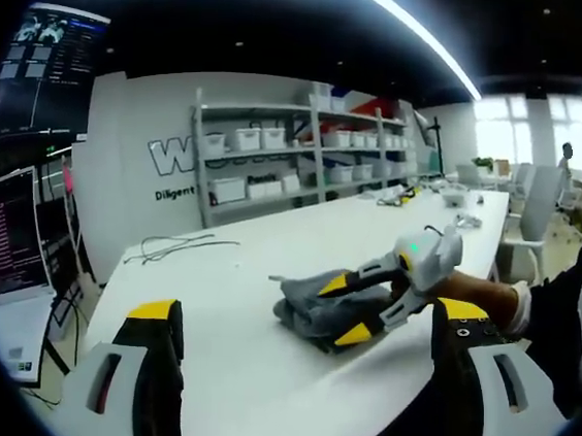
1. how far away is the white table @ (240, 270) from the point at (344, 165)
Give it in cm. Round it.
About 367 cm.
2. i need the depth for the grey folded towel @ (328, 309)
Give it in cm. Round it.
About 30 cm.
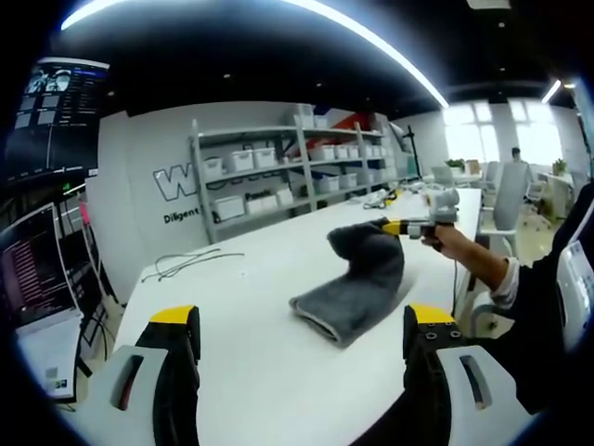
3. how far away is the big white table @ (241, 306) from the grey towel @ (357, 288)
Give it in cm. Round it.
About 29 cm.
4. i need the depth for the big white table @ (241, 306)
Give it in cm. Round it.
About 46 cm.
